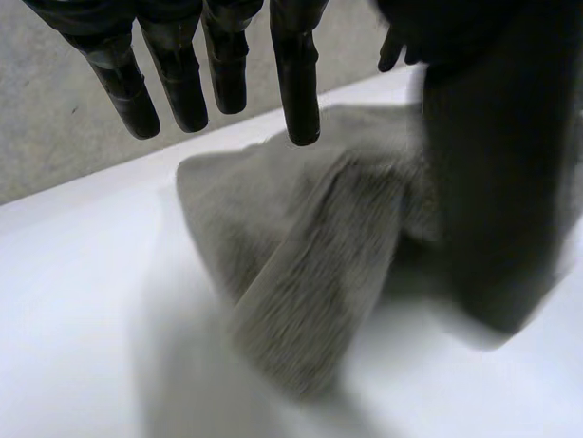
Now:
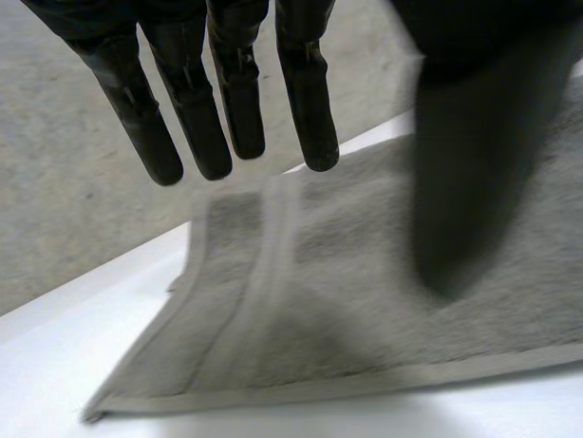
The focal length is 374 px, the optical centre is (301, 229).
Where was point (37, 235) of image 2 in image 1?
[23, 141]
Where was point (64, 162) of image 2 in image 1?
[50, 75]
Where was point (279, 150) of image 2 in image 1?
[260, 93]
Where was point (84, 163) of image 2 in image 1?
[71, 79]
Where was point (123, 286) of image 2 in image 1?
[101, 204]
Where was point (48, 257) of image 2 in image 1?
[33, 163]
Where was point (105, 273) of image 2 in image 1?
[86, 186]
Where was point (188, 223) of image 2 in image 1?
[166, 150]
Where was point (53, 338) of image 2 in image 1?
[39, 240]
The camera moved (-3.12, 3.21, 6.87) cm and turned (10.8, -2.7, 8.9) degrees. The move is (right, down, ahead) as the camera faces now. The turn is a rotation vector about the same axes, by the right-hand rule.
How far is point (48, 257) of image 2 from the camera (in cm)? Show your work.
In image 1: (33, 163)
Lens distortion: small
Corrected for the turn = (33, 163) rotated by (-10.8, 2.7, -8.9) degrees = (59, 274)
Shift in y = 274 − 257 = 17 px
Pixels from centre = 274 − 229 = 45 px
Depth = (focal length × move down − pixels from centre × move ahead) ÷ shift = (374 × 3.21 − 45 × 6.87) ÷ 17 = (1200.54 − 309.15) ÷ 17 = 891.39 ÷ 17 = 52.4 cm
